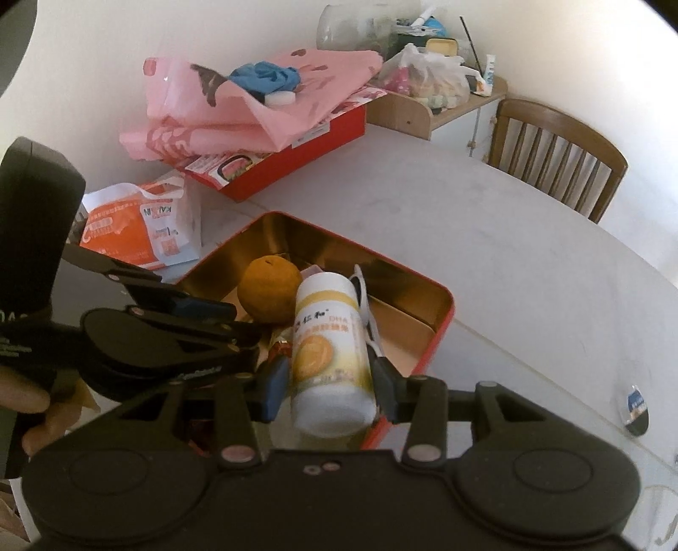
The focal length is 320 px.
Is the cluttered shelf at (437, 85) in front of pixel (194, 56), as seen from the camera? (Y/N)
N
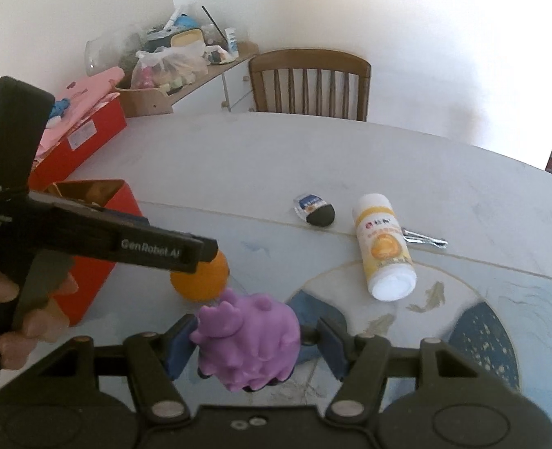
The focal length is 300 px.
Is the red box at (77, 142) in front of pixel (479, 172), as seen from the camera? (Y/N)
N
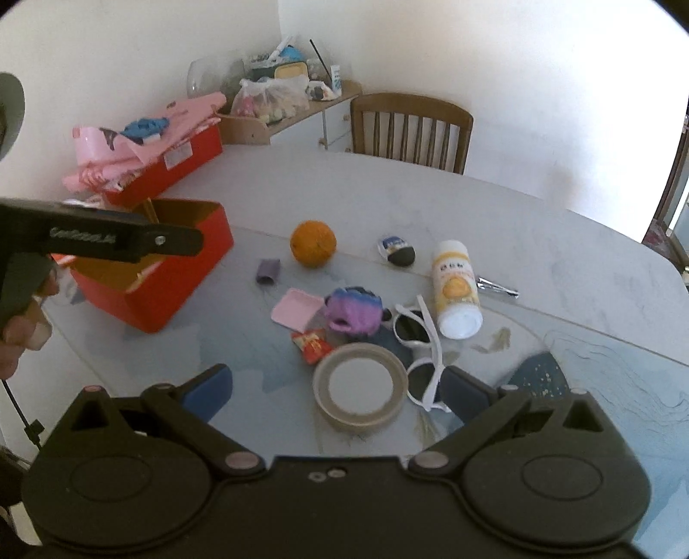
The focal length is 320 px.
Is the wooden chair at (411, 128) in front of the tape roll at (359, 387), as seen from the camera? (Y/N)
N
